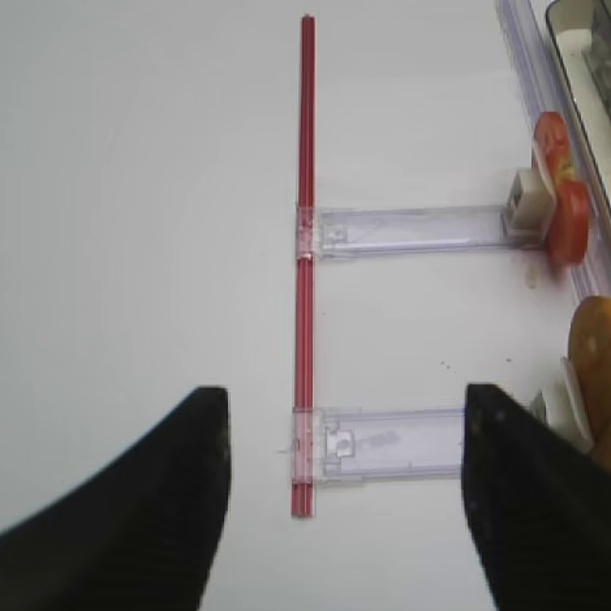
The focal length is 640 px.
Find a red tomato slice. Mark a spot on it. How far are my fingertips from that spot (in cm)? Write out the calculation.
Where the fingertips would meet: at (348, 429), depth ≈ 12.1 cm
Red tomato slice: at (571, 220), depth ≈ 34.2 cm
Forward = object depth - fingertip depth = 34.2 - 12.1 = 22.1 cm
Right of the fingertips ≈ 12.1 cm
Down from the fingertips ≈ -6.1 cm
Total distance = sqrt(forward^2 + right^2 + down^2) = sqrt(22.1^2 + 12.1^2 + (-6.1)^2) = 25.9 cm
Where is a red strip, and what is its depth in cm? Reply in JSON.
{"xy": [305, 292], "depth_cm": 38.7}
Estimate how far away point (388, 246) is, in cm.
40.4
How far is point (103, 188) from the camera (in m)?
0.440
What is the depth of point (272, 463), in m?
0.332
